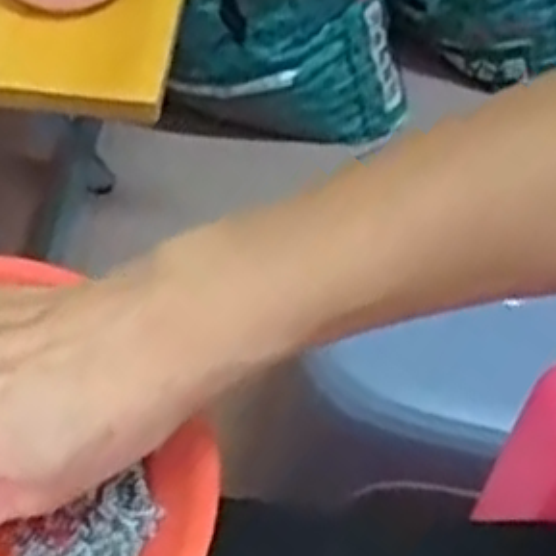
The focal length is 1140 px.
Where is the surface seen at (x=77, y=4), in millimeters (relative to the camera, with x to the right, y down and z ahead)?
(-105, -143, 589)

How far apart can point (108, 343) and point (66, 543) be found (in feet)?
0.321

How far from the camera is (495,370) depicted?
2.242 feet

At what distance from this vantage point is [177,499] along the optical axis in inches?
15.93

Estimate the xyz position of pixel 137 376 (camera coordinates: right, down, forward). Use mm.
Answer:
(-43, 30, 348)

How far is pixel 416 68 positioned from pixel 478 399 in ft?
2.329

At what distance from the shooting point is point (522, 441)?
48.2cm

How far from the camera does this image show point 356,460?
78.2 cm

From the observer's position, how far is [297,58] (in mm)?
1145

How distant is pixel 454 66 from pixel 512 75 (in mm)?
66

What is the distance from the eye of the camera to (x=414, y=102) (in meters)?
1.359

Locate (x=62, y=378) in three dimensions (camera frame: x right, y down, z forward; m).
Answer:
(-0.065, 0.030, 0.344)

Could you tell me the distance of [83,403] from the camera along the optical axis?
34.8 centimetres

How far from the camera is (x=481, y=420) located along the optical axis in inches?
26.97

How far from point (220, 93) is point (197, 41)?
0.064 m

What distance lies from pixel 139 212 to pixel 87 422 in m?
0.775

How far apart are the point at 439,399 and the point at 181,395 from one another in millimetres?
366

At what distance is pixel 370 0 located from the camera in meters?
1.178
